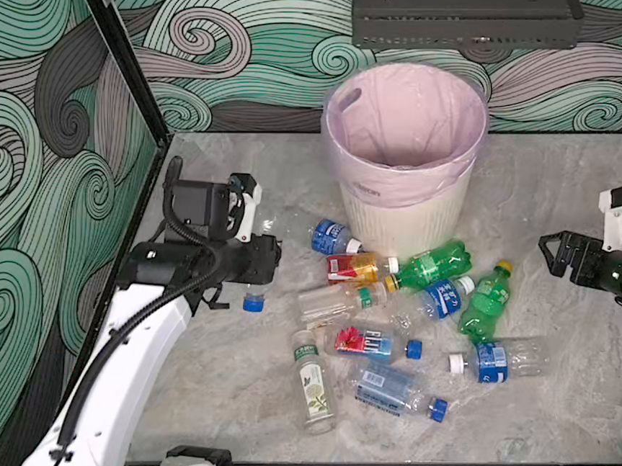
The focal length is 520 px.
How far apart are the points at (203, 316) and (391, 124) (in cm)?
49.7
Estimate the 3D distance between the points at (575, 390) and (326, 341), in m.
0.418
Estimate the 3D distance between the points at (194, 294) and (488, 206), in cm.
69.8
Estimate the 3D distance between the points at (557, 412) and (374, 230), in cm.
41.9
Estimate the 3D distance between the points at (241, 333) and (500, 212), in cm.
56.0
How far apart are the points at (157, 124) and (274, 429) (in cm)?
74.4
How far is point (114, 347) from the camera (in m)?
0.460
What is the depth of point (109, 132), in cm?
105.6
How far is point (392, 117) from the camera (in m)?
1.009
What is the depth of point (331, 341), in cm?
87.6
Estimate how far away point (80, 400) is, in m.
0.426
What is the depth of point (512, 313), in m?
0.947
